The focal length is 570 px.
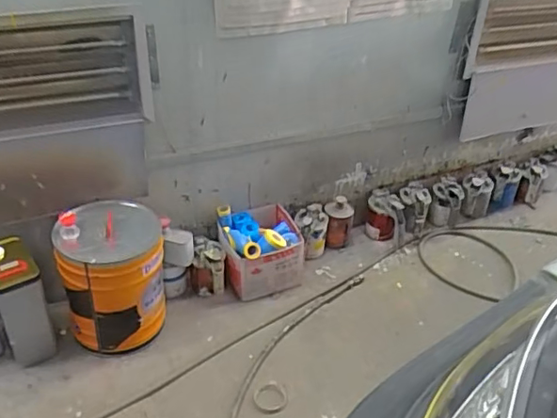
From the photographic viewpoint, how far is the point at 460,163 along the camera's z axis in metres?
2.062

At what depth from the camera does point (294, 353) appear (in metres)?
1.535

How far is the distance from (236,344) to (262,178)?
50.3cm

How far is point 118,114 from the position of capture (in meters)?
1.472

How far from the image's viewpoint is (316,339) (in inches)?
62.87

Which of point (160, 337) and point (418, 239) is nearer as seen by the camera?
point (160, 337)

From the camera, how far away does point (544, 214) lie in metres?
2.144

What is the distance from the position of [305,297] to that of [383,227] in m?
0.400

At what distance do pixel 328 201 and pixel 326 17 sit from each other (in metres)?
0.612

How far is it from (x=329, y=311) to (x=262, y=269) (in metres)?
0.237

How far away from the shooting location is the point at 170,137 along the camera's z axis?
1.483 m

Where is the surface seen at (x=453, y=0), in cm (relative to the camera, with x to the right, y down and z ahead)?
(52.0, -61.8, 167.3)

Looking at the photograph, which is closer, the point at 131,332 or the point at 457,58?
the point at 131,332

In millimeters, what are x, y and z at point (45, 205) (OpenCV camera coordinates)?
(-603, -8, 1488)

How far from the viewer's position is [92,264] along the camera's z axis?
1.353 meters

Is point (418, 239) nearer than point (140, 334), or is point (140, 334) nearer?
point (140, 334)

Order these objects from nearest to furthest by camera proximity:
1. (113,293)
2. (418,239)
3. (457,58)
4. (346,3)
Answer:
(113,293), (346,3), (457,58), (418,239)

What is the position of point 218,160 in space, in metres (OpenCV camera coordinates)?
(-0.171, -0.139, 1.638)

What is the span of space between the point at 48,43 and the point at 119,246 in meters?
0.502

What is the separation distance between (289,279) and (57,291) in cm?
66.6

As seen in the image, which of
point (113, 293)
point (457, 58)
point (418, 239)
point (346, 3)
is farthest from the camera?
point (418, 239)

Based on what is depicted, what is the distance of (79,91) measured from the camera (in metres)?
1.428

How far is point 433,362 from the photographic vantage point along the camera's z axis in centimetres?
48.8
